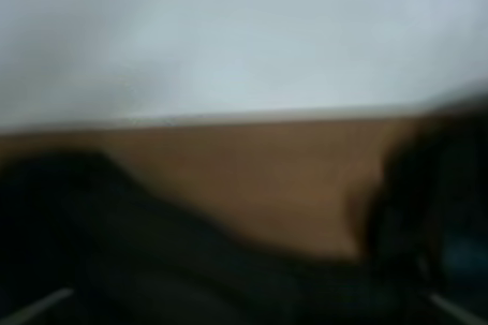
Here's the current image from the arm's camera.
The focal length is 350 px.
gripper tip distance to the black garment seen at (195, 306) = 0.36 metres
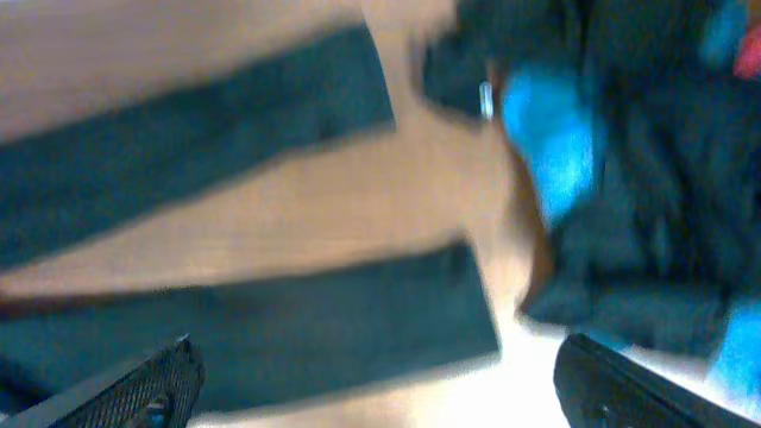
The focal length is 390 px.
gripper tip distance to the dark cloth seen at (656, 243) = 0.37 metres
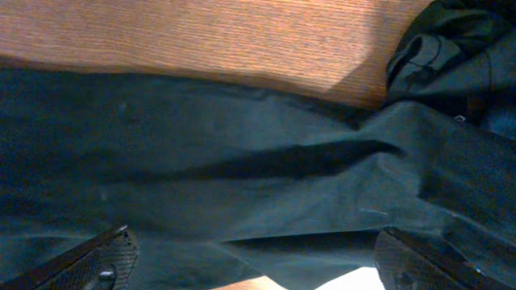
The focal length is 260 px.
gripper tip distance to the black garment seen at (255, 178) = 0.19 metres
